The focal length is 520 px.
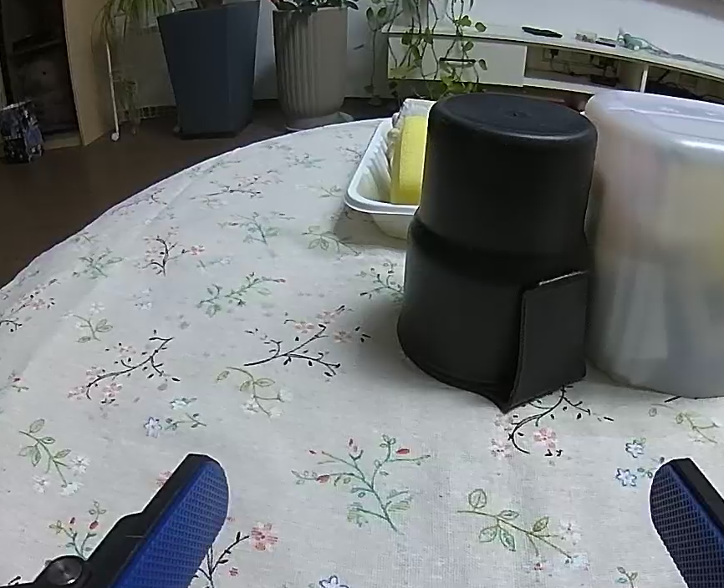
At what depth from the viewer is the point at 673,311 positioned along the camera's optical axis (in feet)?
0.614

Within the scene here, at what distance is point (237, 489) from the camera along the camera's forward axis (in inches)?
7.19

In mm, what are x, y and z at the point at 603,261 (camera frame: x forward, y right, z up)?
(202, 102, 15)

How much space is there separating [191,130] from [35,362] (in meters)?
1.957

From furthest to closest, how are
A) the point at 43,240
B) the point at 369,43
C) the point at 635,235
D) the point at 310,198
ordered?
1. the point at 369,43
2. the point at 43,240
3. the point at 310,198
4. the point at 635,235

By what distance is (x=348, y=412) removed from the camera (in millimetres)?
214

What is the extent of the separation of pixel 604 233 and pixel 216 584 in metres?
0.202

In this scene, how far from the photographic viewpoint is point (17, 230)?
1.470 m

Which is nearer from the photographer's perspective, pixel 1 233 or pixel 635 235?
pixel 635 235

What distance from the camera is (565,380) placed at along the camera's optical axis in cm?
21.7

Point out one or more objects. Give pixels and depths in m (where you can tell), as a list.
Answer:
- frosted translucent bin (699,254): 0.171 m
- black container (497,237): 0.187 m
- white tray (374,191)
- round floral table (273,418): 0.213 m
- yellow sponge (411,165)

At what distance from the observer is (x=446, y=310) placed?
211 mm

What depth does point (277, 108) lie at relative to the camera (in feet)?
7.319

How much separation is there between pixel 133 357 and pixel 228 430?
0.076m

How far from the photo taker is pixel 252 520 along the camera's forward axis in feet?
0.562

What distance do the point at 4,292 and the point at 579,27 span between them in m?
2.214

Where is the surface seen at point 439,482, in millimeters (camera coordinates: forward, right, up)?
(183, 28, -71)

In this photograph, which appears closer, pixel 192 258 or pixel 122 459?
pixel 122 459
